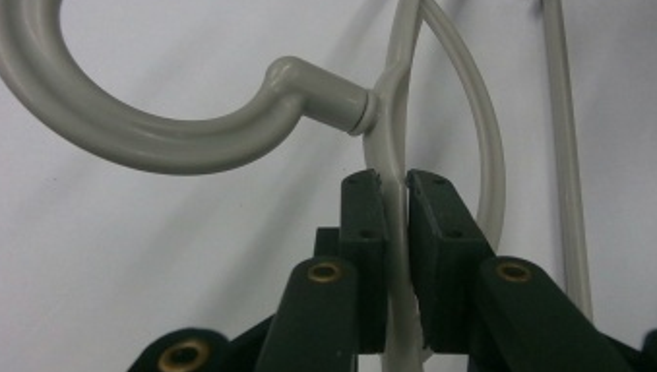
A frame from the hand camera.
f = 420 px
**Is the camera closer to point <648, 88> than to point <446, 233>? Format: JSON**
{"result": false}

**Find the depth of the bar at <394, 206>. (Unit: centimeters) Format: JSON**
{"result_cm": 9.3}

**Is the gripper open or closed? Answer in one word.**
Closed

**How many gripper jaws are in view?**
Two jaws

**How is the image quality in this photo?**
The photo is evenly lit but slightly soft and grainy.

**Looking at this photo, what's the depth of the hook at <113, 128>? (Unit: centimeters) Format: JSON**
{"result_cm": 6.9}

